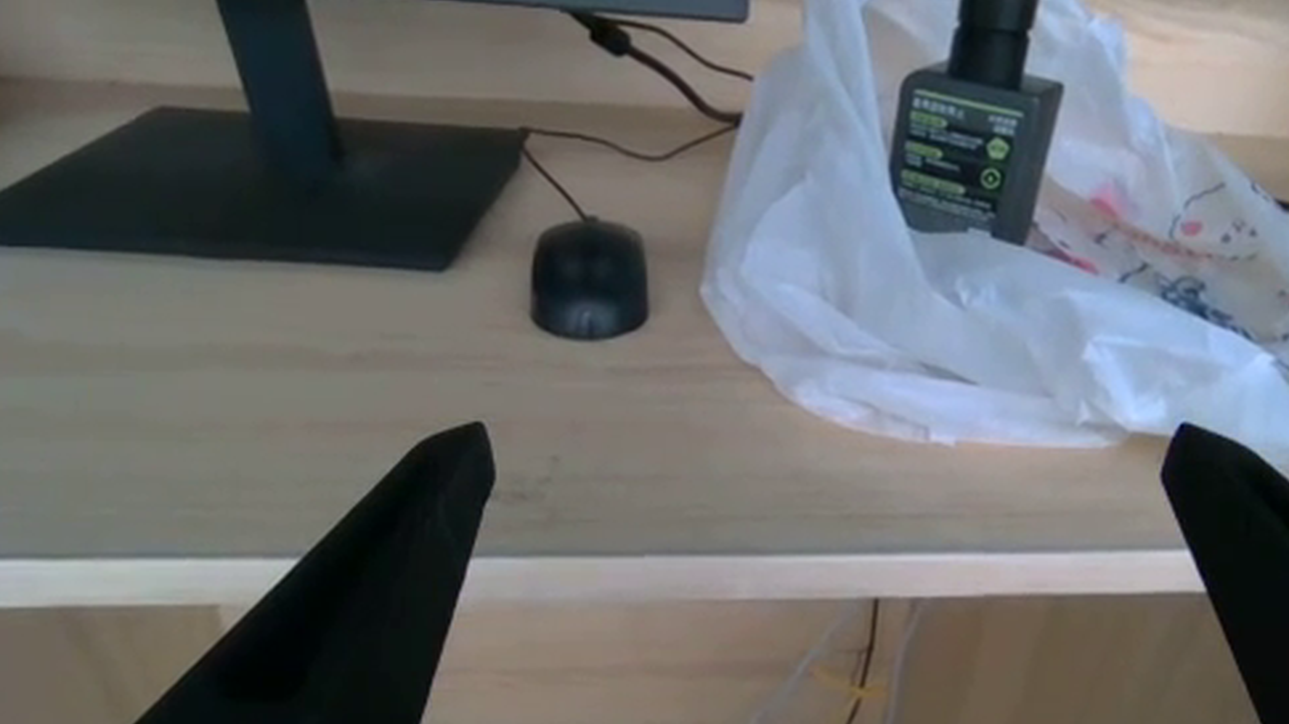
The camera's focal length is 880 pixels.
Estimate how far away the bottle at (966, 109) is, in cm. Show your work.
True span ≈ 6.7 cm
Endpoints: (900, 99), (1054, 123)
Span in pixels = sqrt((1054 - 900)^2 + (123 - 99)^2) = 156 px
Distance from the camera = focal length * true span / span in pixels = 880 * 6.7 / 156 = 37.8 cm
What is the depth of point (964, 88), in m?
0.37
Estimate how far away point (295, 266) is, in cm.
40.9
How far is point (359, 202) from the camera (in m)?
0.45
